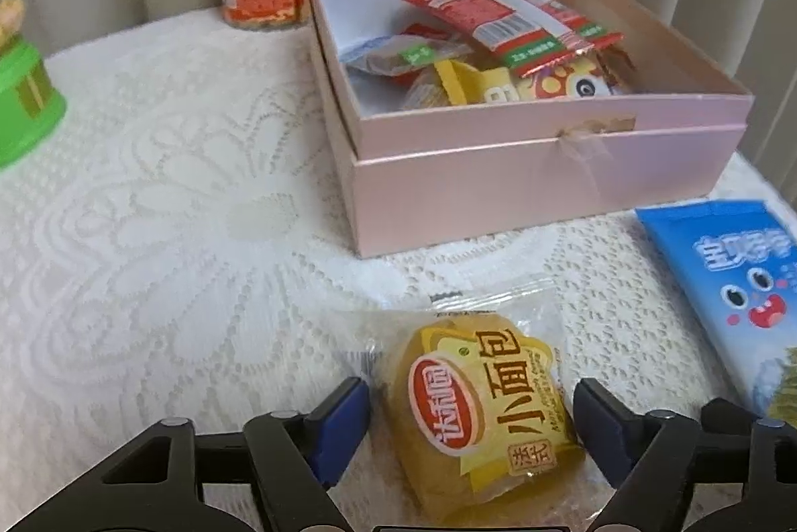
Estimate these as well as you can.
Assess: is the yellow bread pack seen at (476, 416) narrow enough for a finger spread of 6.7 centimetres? yep
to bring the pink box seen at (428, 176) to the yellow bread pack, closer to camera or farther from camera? closer
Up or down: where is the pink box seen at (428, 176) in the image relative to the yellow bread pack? up
